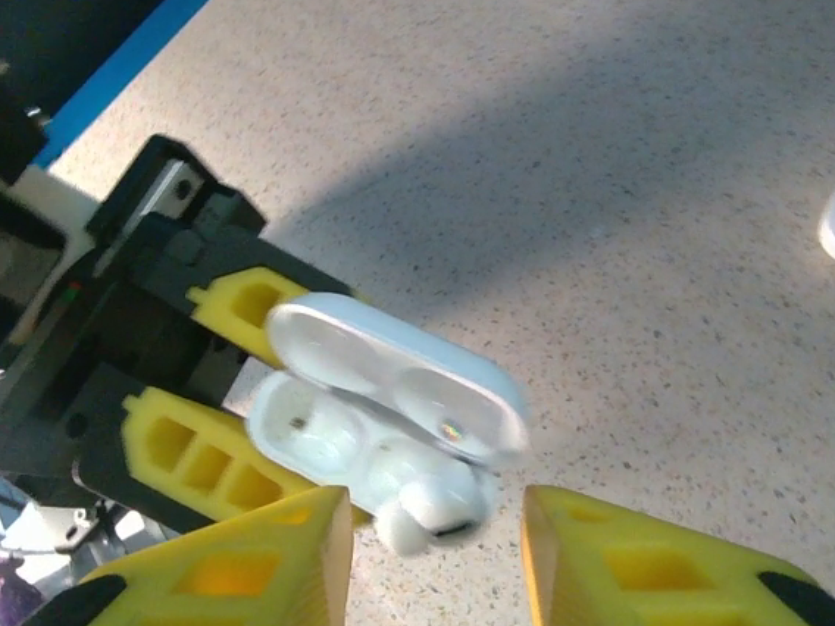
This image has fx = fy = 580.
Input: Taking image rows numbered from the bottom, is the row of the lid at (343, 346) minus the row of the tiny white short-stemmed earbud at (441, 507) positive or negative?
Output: positive
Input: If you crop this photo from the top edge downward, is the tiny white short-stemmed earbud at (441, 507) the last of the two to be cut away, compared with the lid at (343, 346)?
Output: yes
